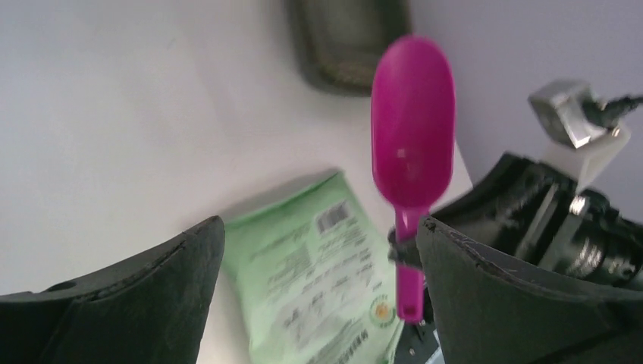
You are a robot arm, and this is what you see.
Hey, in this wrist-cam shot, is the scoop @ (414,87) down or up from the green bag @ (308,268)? up
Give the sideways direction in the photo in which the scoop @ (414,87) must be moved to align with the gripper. left
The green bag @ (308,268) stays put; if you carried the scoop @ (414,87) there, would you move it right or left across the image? left
